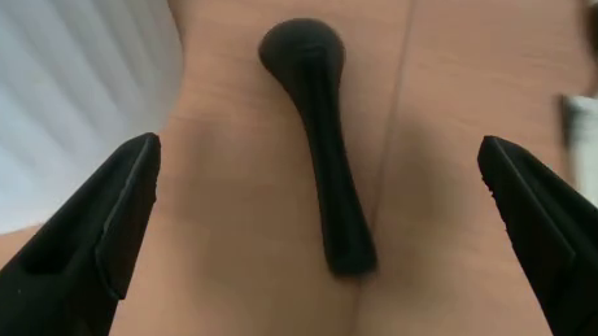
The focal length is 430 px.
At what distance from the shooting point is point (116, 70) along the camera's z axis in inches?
6.14

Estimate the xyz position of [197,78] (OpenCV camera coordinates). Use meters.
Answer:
(-0.054, -0.047, 0.221)

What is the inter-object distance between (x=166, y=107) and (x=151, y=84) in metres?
0.02

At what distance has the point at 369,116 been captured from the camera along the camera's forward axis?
0.714 ft

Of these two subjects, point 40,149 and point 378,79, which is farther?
point 378,79

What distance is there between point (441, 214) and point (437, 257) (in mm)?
21

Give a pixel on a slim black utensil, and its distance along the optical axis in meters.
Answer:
(332, 184), 0.184 meters

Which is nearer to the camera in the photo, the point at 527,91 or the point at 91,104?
the point at 91,104

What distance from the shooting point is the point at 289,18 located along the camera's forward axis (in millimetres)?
241

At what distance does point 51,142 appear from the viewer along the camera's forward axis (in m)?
0.15

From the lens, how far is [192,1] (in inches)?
9.55

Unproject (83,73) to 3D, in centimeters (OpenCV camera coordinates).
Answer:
(-7.3, -3.2, 14.1)

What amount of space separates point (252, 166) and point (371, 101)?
72 mm

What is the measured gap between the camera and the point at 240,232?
0.19m

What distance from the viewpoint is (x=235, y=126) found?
210mm

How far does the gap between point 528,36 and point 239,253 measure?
208 mm

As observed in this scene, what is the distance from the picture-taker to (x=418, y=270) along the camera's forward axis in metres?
0.19
